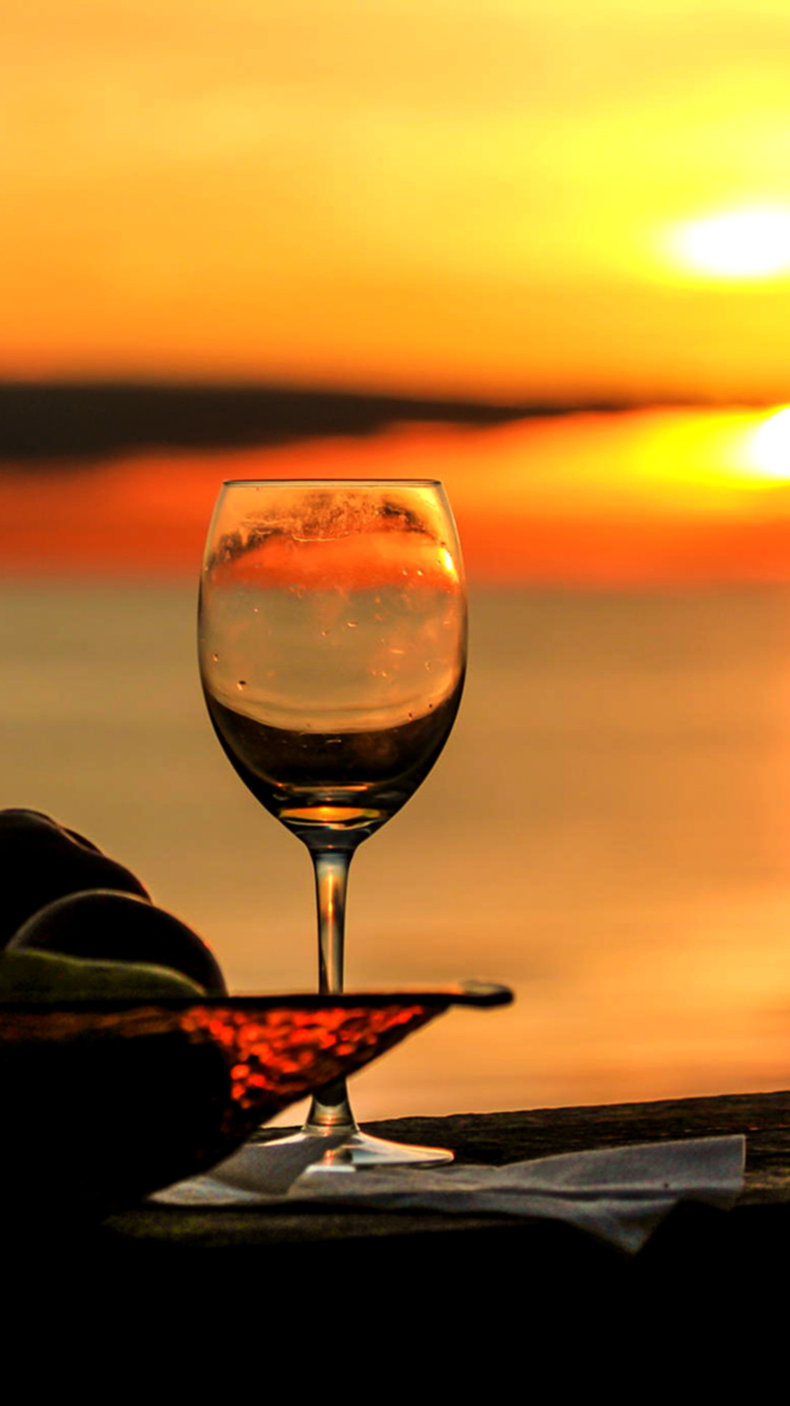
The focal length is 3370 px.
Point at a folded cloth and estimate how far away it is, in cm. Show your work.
Position in the image: (512, 1187)
Edges: (158, 1195), (739, 1187)
Size in the image = √((739 - 158)² + (1195 - 1187)²) = 581 px
Actual size ≈ 16.2 cm
Distance = focal length × actual size / size in the image = 3370 × 16.2 / 581 = 94.0 cm
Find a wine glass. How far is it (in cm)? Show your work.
Position in the image: (334, 682)
Edges: (328, 485), (350, 1160)
Size in the image = √((350 - 328)² + (1160 - 485)²) = 675 px
Actual size ≈ 20.8 cm
Distance = focal length × actual size / size in the image = 3370 × 20.8 / 675 = 103.8 cm
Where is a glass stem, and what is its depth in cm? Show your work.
Position in the image: (329, 976)
Edges: (329, 849), (329, 1131)
Size in the image = 1131 - 849 = 282 px
Actual size ≈ 8.6 cm
Distance = focal length × actual size / size in the image = 3370 × 8.6 / 282 = 102.8 cm
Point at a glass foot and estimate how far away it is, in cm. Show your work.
Position in the image: (360, 1152)
Edges: (259, 1145), (453, 1157)
Size in the image = √((453 - 259)² + (1157 - 1145)²) = 194 px
Actual size ≈ 5.8 cm
Distance = focal length × actual size / size in the image = 3370 × 5.8 / 194 = 100.8 cm
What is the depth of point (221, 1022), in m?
0.84
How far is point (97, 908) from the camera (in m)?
0.93
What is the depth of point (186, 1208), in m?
0.92
